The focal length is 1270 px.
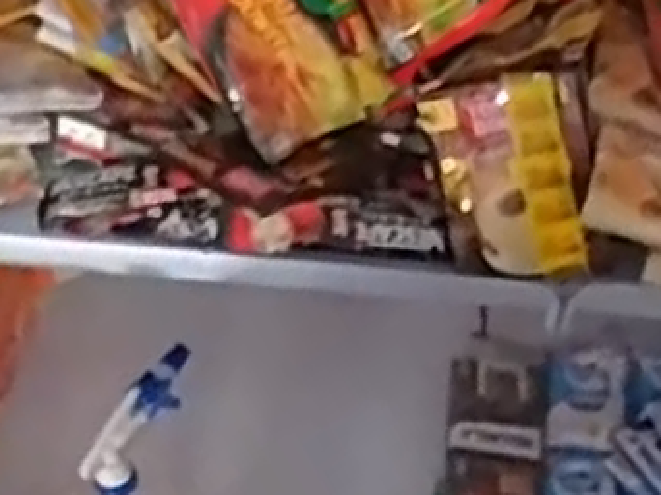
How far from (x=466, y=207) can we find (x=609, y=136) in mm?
87

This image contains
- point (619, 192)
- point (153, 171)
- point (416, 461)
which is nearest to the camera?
point (619, 192)

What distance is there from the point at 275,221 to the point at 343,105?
74 millimetres

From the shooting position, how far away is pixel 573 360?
43.17 inches

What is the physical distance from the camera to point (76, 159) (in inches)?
29.24

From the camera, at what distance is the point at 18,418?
116.9cm

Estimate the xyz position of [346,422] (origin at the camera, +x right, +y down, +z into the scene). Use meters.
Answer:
(0.014, 0.141, 1.043)

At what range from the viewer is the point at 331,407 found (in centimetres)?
104.3

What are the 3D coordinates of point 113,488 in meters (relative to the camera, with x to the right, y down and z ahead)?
(-0.155, 0.172, 0.937)

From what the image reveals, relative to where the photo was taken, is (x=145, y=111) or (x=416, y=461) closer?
(x=145, y=111)

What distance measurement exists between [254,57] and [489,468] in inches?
18.65

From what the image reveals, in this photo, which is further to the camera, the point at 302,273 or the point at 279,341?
the point at 279,341

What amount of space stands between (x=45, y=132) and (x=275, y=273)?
0.154m

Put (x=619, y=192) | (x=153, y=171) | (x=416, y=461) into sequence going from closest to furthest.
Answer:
(x=619, y=192) < (x=153, y=171) < (x=416, y=461)

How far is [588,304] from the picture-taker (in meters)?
0.723

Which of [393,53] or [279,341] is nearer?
[393,53]

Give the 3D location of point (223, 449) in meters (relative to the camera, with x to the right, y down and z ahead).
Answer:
(-0.087, 0.164, 1.059)

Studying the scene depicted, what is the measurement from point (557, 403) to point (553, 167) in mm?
444

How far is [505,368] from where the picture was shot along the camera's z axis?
1082 millimetres

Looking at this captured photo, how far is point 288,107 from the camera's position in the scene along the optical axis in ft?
2.261

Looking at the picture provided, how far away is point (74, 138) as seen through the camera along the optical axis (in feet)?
2.417

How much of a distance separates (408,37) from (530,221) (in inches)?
4.72

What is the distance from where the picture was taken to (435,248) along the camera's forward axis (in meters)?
0.705
